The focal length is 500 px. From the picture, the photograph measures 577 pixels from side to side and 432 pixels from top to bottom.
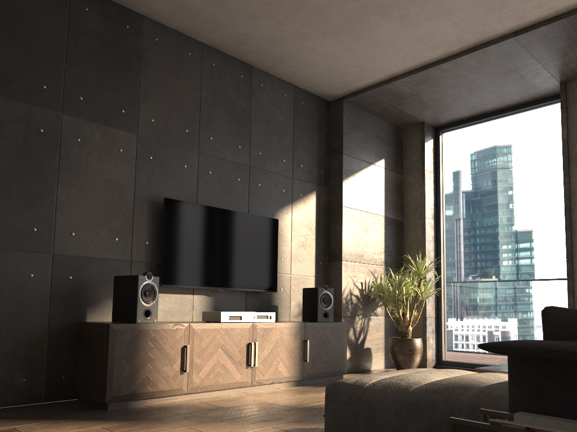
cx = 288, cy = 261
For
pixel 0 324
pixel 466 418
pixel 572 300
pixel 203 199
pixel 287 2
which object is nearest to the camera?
pixel 466 418

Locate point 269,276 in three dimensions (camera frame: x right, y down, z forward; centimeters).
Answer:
(-18, 14, 478)

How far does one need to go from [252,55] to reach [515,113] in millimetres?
3067

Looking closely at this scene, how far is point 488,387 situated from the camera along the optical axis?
193cm

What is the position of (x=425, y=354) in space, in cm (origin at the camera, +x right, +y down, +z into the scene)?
(161, 109, 587)

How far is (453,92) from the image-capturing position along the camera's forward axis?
5.31 m

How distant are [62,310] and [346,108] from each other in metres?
3.71

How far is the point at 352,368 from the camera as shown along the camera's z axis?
5400 mm

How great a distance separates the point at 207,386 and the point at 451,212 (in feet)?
12.7

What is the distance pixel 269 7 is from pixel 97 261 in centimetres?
240

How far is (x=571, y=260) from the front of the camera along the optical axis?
15.9 ft

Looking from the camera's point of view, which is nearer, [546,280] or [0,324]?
[0,324]

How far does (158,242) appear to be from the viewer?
4.06 meters

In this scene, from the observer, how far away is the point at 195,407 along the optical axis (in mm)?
3327

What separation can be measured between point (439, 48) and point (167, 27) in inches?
95.2

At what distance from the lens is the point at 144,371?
3.34 metres

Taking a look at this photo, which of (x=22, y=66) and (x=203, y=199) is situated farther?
(x=203, y=199)

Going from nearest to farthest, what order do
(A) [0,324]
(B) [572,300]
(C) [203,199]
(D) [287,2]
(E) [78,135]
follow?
(A) [0,324], (E) [78,135], (D) [287,2], (C) [203,199], (B) [572,300]

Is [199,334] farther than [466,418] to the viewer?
Yes

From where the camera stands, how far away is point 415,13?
4.00 m

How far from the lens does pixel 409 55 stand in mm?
4654

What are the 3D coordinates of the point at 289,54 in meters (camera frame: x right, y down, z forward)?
(0.01, -1.95, 4.67)

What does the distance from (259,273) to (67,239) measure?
1.75m
